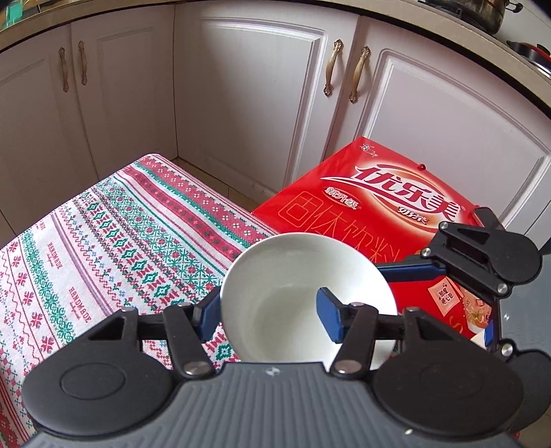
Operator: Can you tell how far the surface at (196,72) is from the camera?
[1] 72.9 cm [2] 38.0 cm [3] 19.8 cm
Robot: [1] 72.9 cm
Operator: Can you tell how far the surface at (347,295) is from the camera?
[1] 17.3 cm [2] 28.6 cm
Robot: [1] 17.3 cm
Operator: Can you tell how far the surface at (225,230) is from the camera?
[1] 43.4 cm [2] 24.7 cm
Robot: [2] 24.7 cm
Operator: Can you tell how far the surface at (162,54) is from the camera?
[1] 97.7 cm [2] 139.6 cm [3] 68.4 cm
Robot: [3] 68.4 cm
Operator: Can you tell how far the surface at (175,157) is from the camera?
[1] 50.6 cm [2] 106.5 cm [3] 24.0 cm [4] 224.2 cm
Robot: [2] 106.5 cm
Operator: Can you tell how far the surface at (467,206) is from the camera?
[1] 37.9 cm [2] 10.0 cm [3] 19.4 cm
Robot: [1] 37.9 cm
